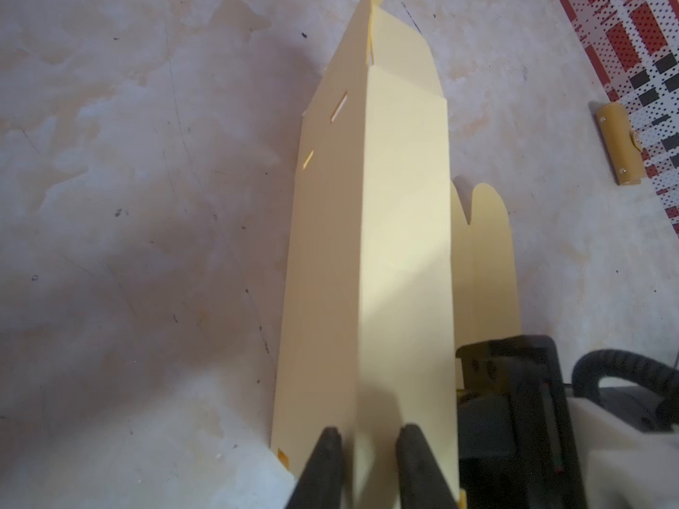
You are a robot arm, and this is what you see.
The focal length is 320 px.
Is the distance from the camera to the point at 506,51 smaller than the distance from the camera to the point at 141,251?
no
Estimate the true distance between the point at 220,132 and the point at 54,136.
75 mm
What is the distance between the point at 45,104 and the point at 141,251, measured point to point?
78 mm
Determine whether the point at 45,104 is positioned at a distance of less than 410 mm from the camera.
yes
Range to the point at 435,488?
67 mm
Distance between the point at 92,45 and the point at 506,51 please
390 mm
